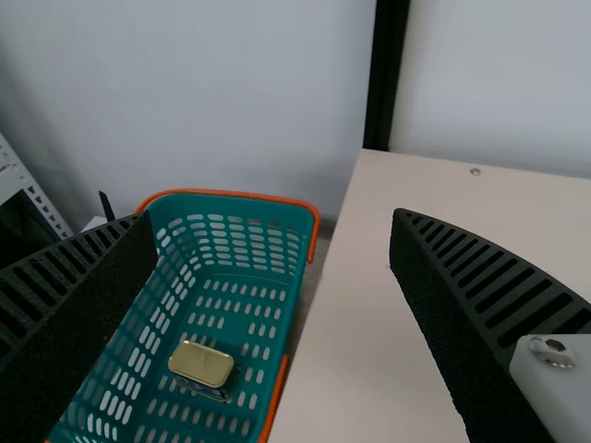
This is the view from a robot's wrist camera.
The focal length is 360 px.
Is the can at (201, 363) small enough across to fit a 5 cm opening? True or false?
false

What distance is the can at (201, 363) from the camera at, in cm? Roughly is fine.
50 cm

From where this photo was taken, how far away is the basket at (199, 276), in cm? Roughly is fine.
66 cm

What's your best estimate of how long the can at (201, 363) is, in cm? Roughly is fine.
9 cm

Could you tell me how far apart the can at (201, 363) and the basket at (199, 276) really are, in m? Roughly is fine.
0.19 m

